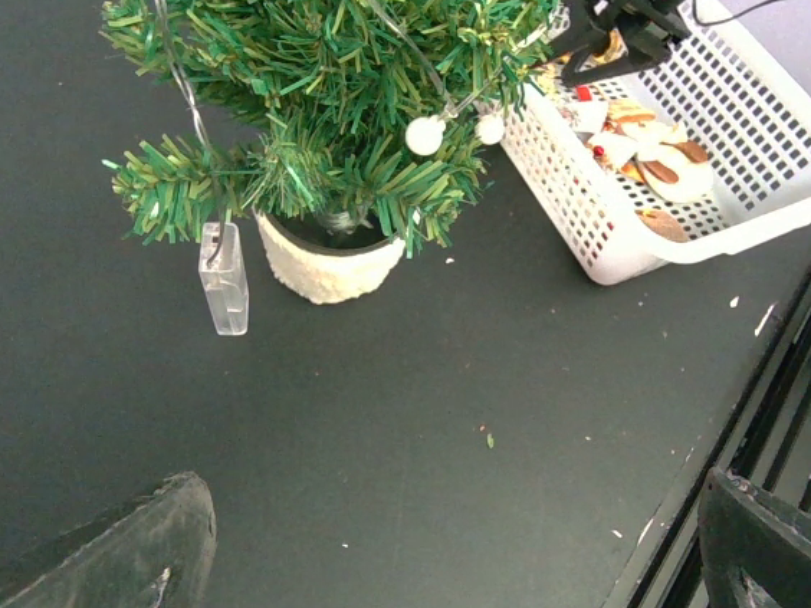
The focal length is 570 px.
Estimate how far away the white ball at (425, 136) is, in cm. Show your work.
True span ≈ 1.5 cm
Edge pixels: (425, 117), (425, 155)
Apparent span = 155 − 117 = 38 px
Depth = focal length × true span / apparent span = 570 × 1.5 / 38 = 22.5 cm
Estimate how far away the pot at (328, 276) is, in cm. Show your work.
True span ≈ 7.6 cm
Edge pixels: (267, 254), (386, 276)
Apparent span = √((386 − 267)² + (276 − 254)²) = 121 px
Depth = focal length × true span / apparent span = 570 × 7.6 / 121 = 35.8 cm
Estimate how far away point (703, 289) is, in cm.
47.9
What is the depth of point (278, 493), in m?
0.317
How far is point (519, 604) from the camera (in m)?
0.321
